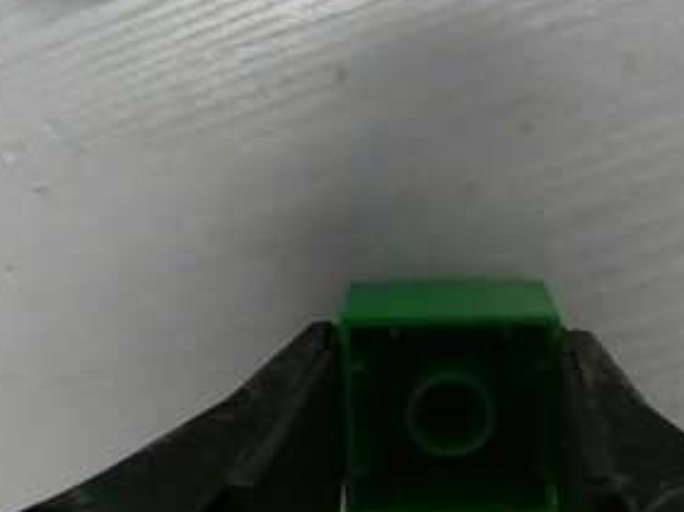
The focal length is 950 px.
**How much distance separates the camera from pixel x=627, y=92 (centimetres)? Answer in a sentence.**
From where the picture was taken, pixel x=627, y=92 is about 15 centimetres away.

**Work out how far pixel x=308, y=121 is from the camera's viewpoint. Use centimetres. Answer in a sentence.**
Pixel x=308, y=121 sits 15 centimetres from the camera.

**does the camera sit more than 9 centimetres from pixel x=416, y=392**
yes

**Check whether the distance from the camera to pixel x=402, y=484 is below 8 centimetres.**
no

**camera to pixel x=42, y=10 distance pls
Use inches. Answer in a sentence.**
From the viewpoint of this photo, pixel x=42, y=10 is 6 inches away.

